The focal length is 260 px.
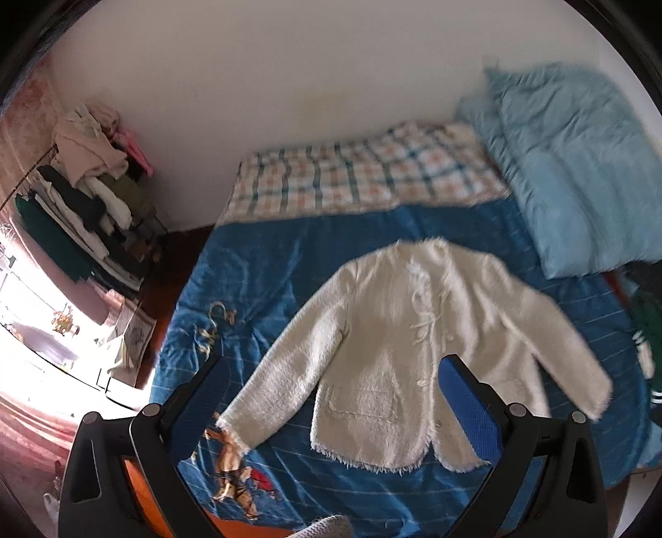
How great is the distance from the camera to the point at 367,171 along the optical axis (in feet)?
3.113

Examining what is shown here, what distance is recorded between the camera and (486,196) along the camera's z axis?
716mm

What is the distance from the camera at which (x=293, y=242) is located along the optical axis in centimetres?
82.3

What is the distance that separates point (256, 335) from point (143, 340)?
129.8 cm

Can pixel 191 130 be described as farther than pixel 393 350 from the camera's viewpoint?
Yes

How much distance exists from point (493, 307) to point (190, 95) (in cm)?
159.7

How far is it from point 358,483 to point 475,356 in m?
0.377

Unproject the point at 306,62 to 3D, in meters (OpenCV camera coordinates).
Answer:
(-0.109, -0.957, 0.811)

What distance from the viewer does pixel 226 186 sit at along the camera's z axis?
58.15 inches

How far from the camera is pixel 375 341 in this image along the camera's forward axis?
22.45 inches

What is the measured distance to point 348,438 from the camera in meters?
0.457

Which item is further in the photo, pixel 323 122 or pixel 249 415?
pixel 323 122

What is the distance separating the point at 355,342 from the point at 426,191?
1.943ft

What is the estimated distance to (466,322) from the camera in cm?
52.9

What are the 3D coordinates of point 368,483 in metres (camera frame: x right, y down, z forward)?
(0.077, 0.411, 0.392)

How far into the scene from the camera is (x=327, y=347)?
1.817ft

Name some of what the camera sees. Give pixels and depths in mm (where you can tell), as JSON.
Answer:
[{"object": "bed", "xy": [265, 269], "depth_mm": 784}, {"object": "light blue quilt", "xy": [579, 174]}, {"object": "cream jacket", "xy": [410, 352], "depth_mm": 543}]
